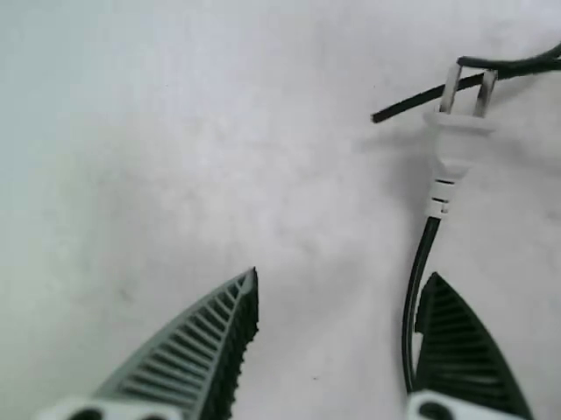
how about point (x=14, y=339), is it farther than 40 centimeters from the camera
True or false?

False

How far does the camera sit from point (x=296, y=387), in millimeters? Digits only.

156

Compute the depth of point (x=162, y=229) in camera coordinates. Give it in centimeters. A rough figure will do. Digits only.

18

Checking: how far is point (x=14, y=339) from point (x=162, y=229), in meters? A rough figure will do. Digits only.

0.09

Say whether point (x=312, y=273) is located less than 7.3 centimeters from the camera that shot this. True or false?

False

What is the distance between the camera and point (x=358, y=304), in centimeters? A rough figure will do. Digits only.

16

